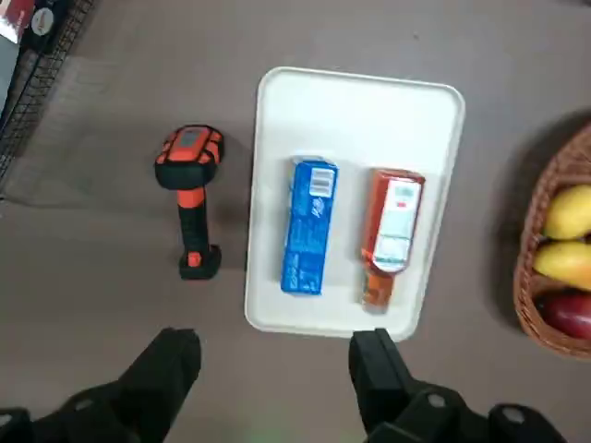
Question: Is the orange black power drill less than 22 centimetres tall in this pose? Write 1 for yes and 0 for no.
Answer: 1

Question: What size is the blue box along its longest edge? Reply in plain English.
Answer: Roughly 18 centimetres.

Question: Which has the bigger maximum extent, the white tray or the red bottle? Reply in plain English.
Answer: Probably the white tray.

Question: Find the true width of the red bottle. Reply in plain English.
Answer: Somewhere near 6 centimetres.

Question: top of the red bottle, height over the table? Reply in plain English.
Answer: Its top is 6 centimetres up.

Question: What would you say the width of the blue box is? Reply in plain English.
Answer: My estimate is 5 centimetres.

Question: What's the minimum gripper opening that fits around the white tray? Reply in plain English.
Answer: I'd put it at 27 centimetres.

